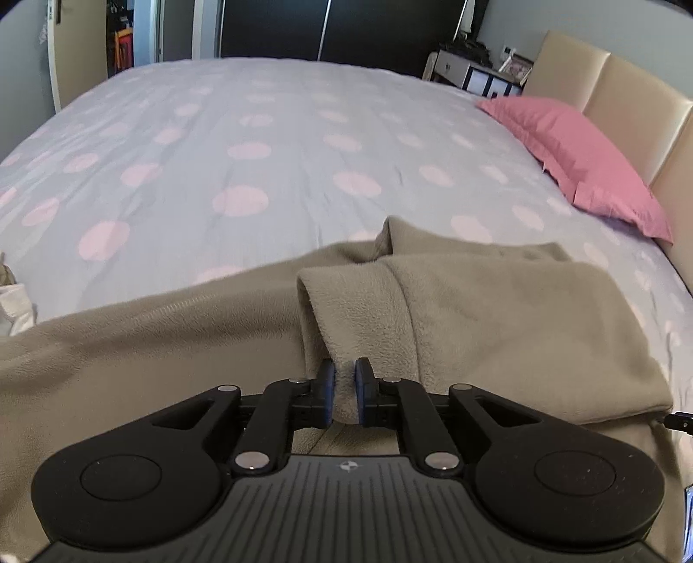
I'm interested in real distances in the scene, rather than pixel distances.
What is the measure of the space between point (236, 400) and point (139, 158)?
51.1cm

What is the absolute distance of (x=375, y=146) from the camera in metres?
0.560

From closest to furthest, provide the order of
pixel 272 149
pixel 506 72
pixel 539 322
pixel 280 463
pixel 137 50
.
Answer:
pixel 280 463, pixel 539 322, pixel 272 149, pixel 506 72, pixel 137 50

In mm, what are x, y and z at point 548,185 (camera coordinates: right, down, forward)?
(498, -260, 675)

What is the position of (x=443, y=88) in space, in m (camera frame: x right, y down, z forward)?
(0.394, -0.850, 1.146)

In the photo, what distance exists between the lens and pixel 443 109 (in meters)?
0.879

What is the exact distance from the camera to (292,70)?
2.959ft

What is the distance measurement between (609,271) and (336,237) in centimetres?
53.6

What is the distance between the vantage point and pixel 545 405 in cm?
19.8

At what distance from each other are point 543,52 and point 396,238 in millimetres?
1640

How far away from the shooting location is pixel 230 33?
1506mm

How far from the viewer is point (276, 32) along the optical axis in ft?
5.130

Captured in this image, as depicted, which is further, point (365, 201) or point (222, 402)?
point (365, 201)

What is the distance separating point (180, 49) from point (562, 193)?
3688 millimetres

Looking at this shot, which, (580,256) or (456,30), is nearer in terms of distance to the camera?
(580,256)

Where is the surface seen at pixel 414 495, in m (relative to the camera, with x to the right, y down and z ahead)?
(0.012, 0.038, 0.050)

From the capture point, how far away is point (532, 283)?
0.873 feet

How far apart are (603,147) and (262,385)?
109.5cm

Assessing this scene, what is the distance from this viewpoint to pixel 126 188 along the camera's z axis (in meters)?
0.358

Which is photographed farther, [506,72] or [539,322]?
[506,72]

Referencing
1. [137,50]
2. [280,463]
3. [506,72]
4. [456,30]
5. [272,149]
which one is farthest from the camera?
[137,50]

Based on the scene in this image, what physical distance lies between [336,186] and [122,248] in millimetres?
292

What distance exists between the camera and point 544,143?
78.6 cm
